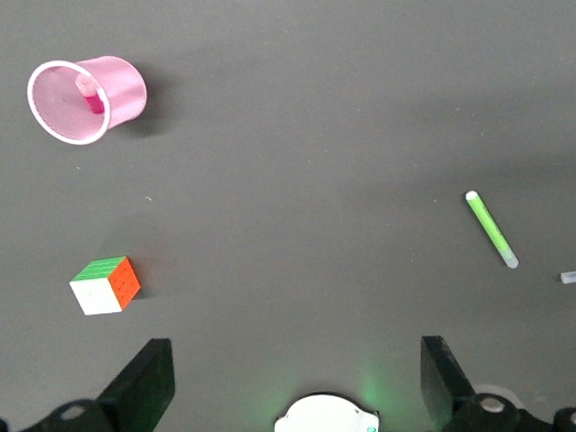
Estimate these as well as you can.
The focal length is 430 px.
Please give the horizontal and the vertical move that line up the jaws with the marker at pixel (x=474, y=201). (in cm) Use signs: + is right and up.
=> [+20.2, +3.1]
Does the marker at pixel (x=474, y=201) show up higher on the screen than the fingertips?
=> yes
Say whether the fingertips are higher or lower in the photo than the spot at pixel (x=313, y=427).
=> higher
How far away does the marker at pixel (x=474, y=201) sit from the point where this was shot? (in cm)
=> 55.0
